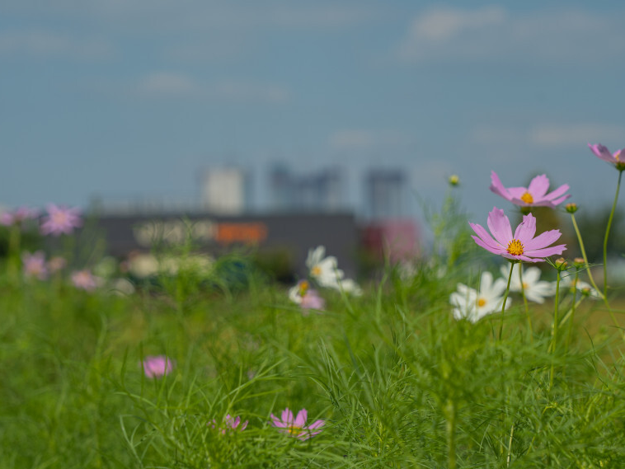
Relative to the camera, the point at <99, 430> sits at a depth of 98.8 cm.
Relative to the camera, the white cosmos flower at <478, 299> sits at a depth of 79.8 cm.
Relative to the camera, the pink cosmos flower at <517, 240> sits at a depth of 65.5 cm.
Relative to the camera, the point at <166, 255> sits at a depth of 104.9 cm.
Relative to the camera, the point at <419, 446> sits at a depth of 63.4 cm.
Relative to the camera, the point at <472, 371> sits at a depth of 57.7 cm.
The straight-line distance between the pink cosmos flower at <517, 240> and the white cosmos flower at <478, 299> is 15.0 cm.
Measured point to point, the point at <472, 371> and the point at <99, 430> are 54.6 cm apart.
